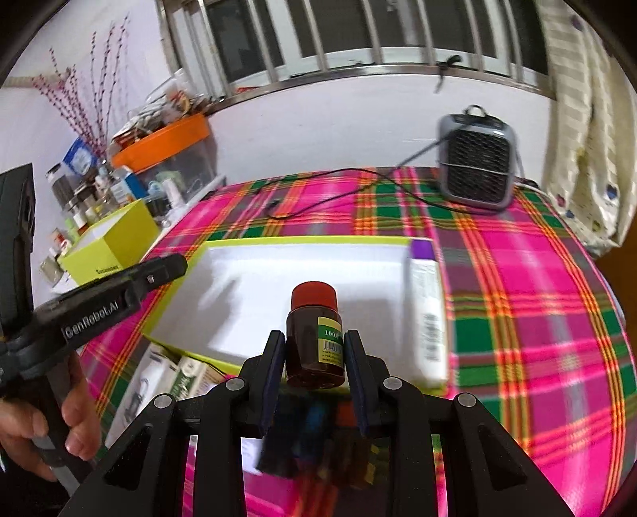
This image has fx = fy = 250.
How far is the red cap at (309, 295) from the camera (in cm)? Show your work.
Real span ≈ 2.5 cm
Endpoints: (291, 295), (336, 296)
Apparent span = √((336 − 291)² + (296 − 295)²) = 45 px
Distance = focal length × real span / apparent span = 250 × 2.5 / 45 = 13.9 cm
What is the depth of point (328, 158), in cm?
62.7
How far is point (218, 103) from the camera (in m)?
0.54
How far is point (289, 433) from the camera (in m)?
0.13
